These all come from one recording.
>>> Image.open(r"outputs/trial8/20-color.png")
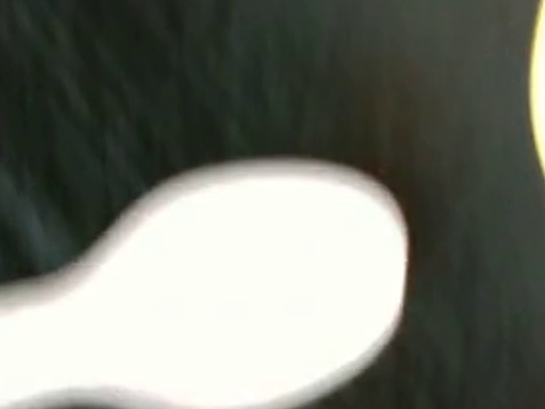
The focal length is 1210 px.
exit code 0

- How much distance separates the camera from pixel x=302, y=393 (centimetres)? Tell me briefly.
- Estimated at 22.4 centimetres.
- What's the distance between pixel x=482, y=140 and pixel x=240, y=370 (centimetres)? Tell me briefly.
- Roughly 6.1 centimetres in a straight line.
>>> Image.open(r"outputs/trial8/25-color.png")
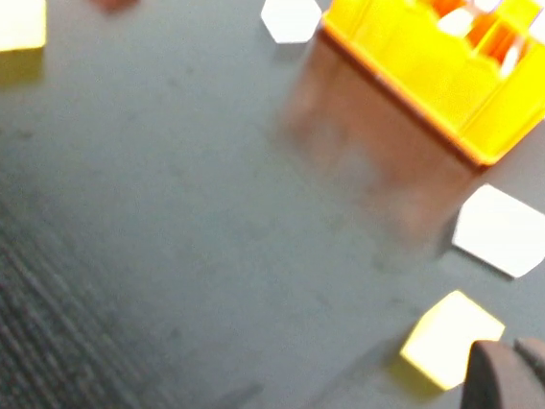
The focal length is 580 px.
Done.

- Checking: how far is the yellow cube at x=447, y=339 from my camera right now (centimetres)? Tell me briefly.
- 32.7 centimetres or so.
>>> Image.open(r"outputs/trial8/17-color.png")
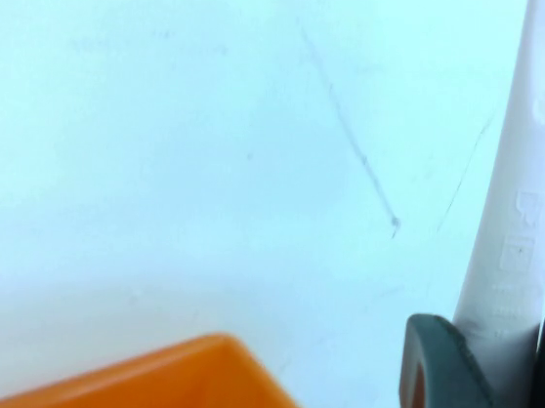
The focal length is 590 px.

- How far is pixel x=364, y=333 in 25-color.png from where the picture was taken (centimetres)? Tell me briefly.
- About 35.4 centimetres from the camera.
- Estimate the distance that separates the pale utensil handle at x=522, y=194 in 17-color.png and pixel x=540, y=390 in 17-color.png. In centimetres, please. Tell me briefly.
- Roughly 3.7 centimetres.
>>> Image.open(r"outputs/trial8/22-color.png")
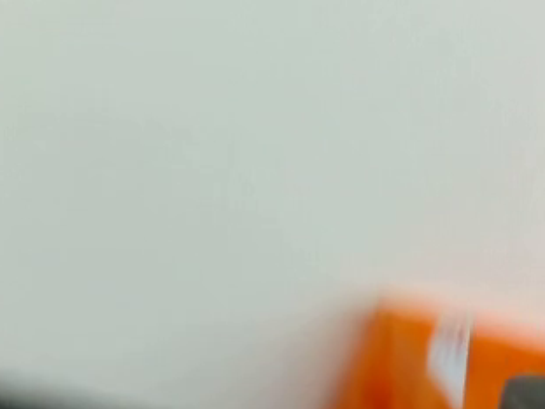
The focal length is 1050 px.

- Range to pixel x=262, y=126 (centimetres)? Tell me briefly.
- Roughly 61.0 centimetres.
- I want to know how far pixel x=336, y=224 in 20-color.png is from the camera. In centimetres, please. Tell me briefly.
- 22.5 centimetres from the camera.
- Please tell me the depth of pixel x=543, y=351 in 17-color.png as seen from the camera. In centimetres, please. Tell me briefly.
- I'd estimate 10.7 centimetres.
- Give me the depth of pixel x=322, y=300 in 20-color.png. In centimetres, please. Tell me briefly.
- It's roughly 22.4 centimetres from the lens.
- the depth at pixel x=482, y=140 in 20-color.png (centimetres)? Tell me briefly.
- It's 22.8 centimetres away.
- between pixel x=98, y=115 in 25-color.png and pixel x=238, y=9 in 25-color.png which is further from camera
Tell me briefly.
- My answer is pixel x=238, y=9 in 25-color.png.
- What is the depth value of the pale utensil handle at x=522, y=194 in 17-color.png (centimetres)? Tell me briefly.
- Roughly 11.8 centimetres.
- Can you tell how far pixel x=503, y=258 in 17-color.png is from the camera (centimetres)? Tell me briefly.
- 11.7 centimetres from the camera.
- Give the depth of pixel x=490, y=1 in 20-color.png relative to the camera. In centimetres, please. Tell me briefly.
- That's 22.8 centimetres.
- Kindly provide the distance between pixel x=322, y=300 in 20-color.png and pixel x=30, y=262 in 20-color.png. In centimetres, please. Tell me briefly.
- Around 5.5 centimetres, point to point.
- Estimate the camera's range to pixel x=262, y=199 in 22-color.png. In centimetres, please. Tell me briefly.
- Around 63.1 centimetres.
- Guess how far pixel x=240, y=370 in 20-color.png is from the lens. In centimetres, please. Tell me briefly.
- Around 22.4 centimetres.
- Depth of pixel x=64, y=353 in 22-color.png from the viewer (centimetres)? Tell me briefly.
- It's roughly 65.2 centimetres from the lens.
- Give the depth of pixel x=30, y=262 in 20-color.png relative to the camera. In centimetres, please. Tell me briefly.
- The camera is 22.5 centimetres from pixel x=30, y=262 in 20-color.png.
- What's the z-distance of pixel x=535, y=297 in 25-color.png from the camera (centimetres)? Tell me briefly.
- Close to 41.8 centimetres.
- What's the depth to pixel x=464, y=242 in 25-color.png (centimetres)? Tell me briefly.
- I'd say 42.1 centimetres.
